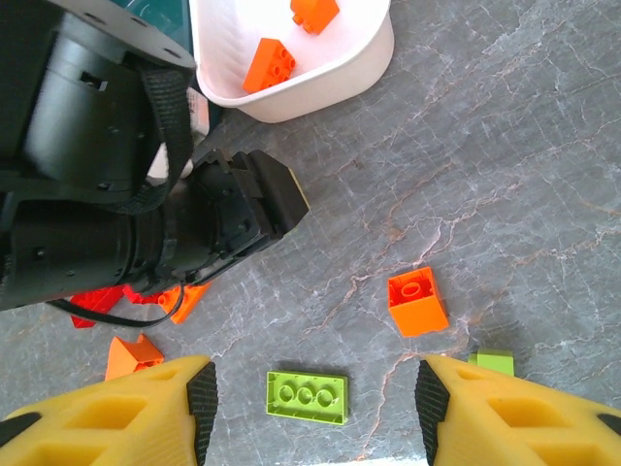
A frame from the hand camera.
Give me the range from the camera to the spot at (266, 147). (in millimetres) 347 millimeters
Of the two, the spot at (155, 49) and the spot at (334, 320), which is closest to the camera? the spot at (155, 49)
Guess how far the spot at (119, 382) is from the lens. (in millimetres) 74 millimeters
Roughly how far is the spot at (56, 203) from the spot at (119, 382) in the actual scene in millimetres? 102 millimeters
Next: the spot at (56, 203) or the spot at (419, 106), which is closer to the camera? the spot at (56, 203)
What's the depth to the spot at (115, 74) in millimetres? 116 millimeters
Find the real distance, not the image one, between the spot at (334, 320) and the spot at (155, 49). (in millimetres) 225 millimeters
